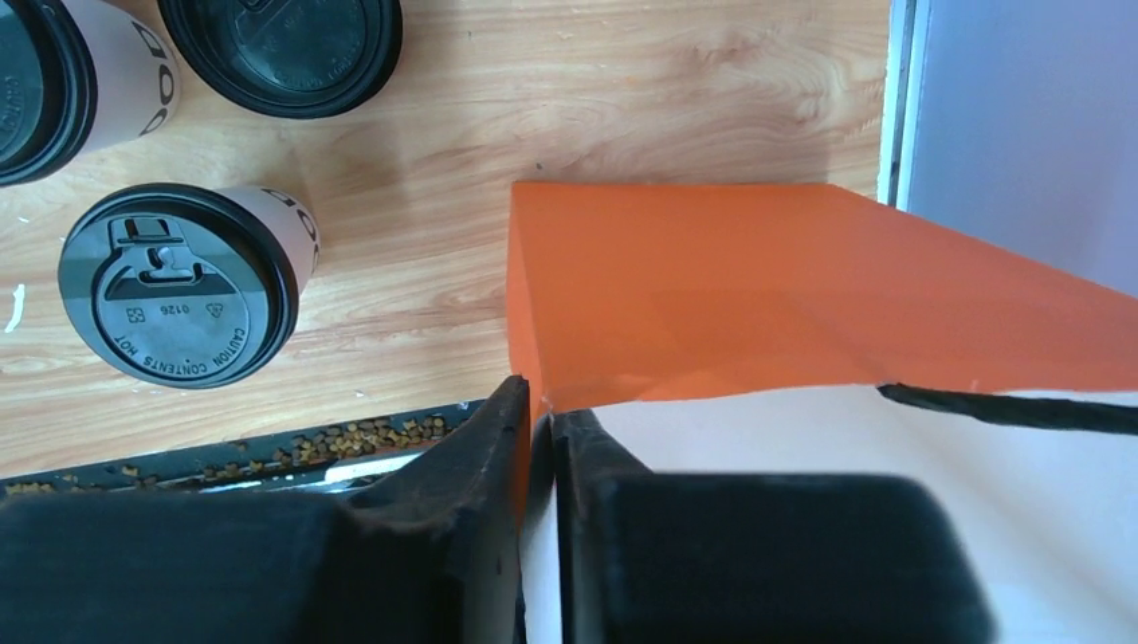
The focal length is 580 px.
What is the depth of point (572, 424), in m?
0.11
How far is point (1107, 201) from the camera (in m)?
0.29
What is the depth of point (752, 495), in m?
0.03
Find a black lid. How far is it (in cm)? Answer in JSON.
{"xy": [179, 294], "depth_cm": 23.4}
